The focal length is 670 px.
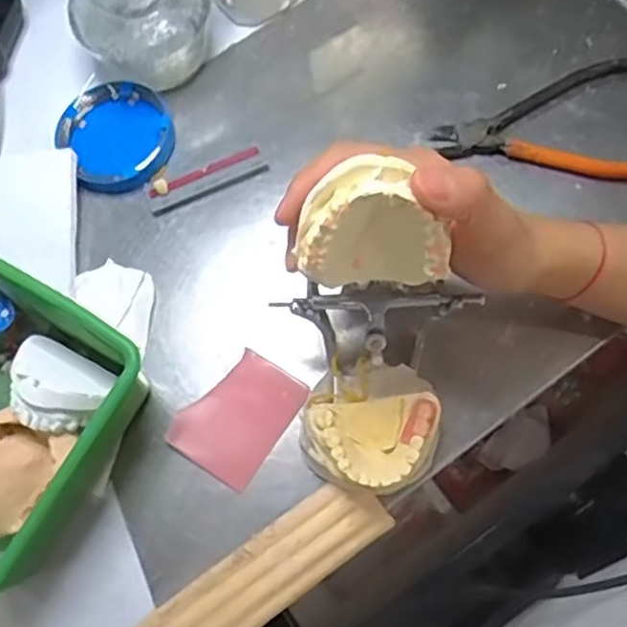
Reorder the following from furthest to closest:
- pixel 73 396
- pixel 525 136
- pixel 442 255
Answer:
pixel 525 136
pixel 73 396
pixel 442 255

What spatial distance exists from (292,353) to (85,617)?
19.1cm

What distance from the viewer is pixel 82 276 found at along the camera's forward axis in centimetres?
43.8

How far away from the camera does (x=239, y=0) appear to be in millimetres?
473

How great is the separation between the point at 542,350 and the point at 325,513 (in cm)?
16.4

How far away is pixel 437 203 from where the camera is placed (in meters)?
0.270

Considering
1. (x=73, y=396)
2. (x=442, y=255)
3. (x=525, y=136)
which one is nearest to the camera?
(x=442, y=255)

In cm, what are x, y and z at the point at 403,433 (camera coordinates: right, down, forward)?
(4.9, 6.6, 36.5)

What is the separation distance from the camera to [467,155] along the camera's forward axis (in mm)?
446

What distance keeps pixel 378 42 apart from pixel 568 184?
163 millimetres

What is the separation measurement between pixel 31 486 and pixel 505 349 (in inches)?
11.34

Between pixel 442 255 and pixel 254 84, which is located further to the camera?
pixel 254 84

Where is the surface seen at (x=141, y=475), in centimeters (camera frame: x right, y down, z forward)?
(-10.2, 9.6, 40.0)

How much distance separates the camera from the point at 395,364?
39.9 centimetres

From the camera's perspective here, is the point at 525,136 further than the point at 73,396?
Yes

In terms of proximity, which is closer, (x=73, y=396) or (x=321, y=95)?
(x=73, y=396)

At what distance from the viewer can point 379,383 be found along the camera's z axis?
1.272 ft

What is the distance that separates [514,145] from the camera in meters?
0.439

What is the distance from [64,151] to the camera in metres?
0.451

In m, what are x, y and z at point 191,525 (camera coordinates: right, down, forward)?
(-0.070, 0.123, 0.388)

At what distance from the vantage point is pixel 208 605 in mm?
367

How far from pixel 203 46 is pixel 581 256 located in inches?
11.87

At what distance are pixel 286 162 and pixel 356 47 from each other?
0.325ft
